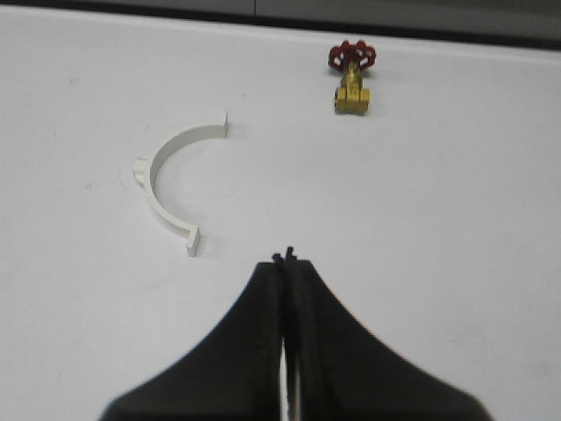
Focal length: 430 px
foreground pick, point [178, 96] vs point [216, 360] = point [216, 360]
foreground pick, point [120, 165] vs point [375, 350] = point [375, 350]
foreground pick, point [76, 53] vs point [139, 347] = point [139, 347]
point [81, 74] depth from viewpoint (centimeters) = 47.1
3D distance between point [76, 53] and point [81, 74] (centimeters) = 3.5
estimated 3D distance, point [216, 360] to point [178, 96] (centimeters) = 42.4
